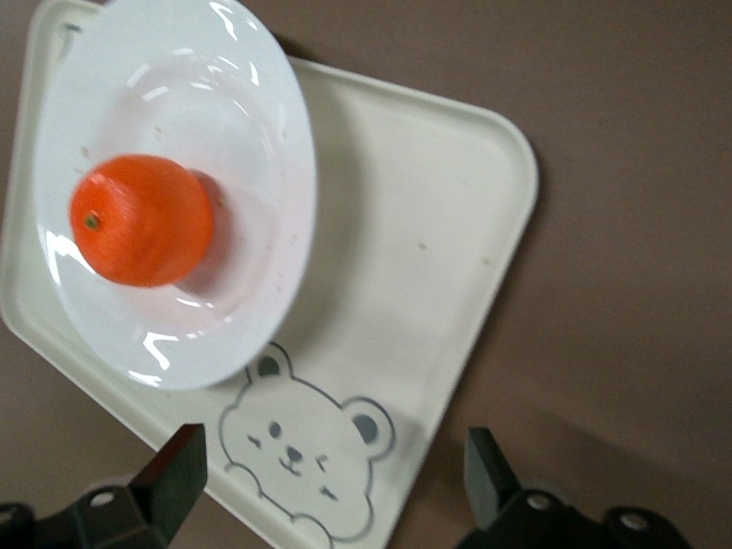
- sideways offset of the plate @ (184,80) from fingertips: 98 millimeters to the left
- the plate depth along approach from the jaw tips: 120 millimeters
